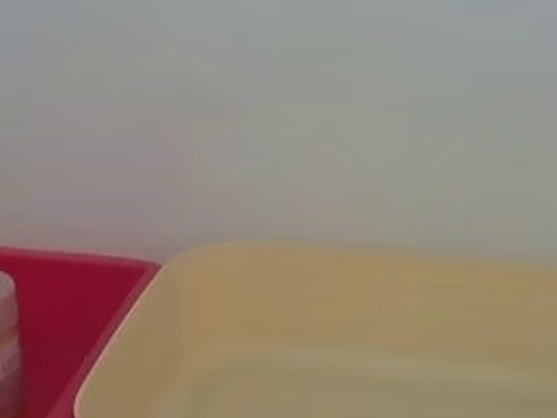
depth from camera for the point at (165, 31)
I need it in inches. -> 19.4in
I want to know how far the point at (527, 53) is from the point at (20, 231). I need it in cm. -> 35.5cm
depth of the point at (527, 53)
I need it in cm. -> 46.3cm
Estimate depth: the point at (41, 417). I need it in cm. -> 40.6cm
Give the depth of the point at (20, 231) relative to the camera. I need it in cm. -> 55.1cm
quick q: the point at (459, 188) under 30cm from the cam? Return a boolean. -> false
